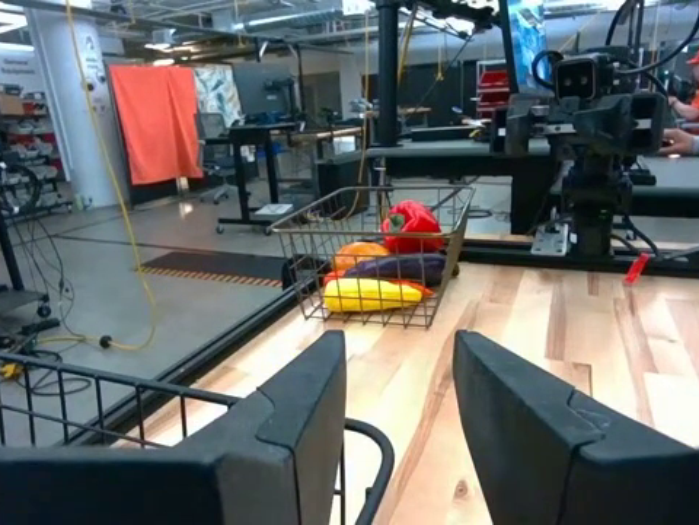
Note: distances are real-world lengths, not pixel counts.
Can you measure the spot at [48, 263] to the spot at [155, 285]?
About 1.18m
Estimate the camera's range to the spot at [436, 411].
About 0.40m
Which object has the greater depth, the spot at [500, 172] or the spot at [128, 305]?
The spot at [128, 305]
Depth to the spot at [32, 264], please.
About 3.64m
